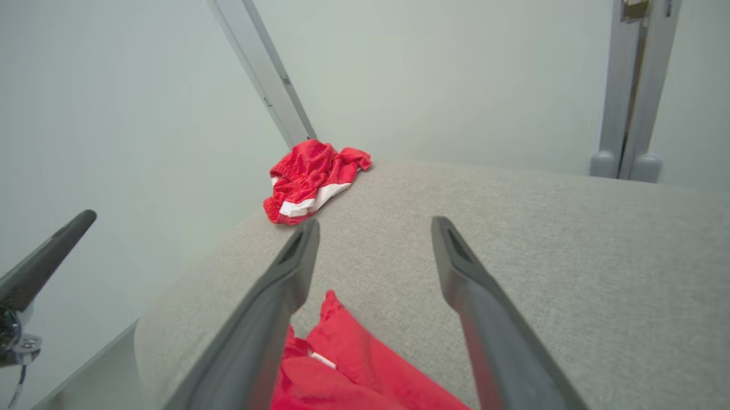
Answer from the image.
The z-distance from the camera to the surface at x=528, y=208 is 12.4 inches.
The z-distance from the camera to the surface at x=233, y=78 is 38.8 inches.
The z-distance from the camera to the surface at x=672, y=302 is 7.6 inches.
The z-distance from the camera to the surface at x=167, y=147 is 35.2 inches.
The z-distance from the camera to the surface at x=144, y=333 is 16.1 inches.
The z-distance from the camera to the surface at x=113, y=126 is 31.5 inches.
